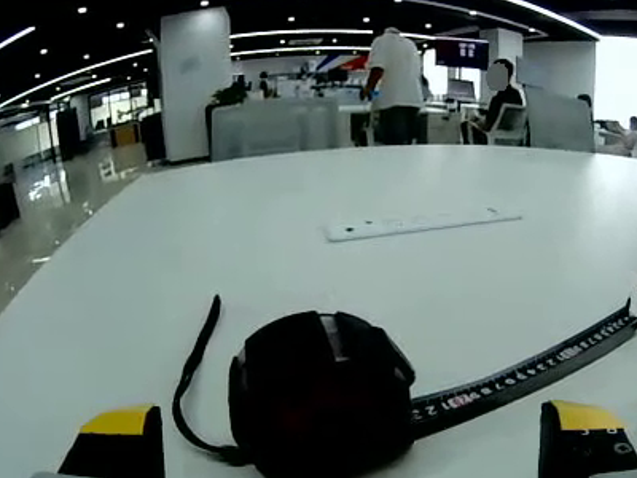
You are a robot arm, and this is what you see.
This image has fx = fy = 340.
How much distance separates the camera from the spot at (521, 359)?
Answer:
About 0.203 metres
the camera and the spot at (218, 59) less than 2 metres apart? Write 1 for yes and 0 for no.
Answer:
0
